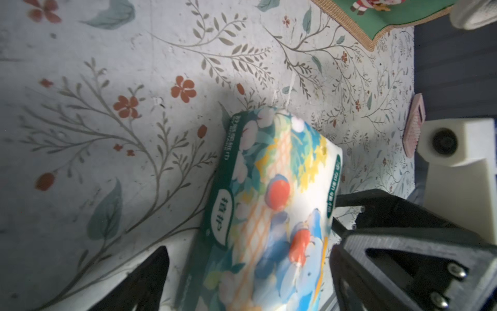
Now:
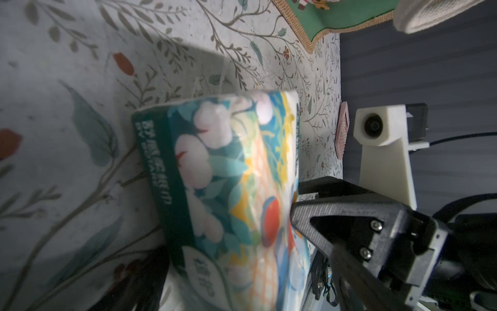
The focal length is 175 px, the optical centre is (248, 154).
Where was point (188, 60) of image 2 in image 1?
[270, 80]
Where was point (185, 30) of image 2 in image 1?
[269, 61]
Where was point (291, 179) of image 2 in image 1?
moved
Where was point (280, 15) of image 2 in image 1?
[339, 25]
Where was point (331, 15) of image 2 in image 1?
[393, 14]
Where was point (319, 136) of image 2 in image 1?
[381, 131]
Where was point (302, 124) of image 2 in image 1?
[360, 119]
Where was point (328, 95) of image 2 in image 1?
[395, 88]
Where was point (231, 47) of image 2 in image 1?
[297, 65]
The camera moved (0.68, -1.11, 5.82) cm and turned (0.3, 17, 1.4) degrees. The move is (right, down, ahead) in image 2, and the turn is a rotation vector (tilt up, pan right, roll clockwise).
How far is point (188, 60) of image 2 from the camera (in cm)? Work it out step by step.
In image 1: (270, 80)
Lens distortion: small, but non-square pixels can throw off triangulation
Depth ≈ 10.8 cm
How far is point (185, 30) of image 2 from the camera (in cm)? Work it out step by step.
In image 1: (269, 61)
Lens distortion: small, but non-square pixels can throw off triangulation
Depth ≈ 10.6 cm
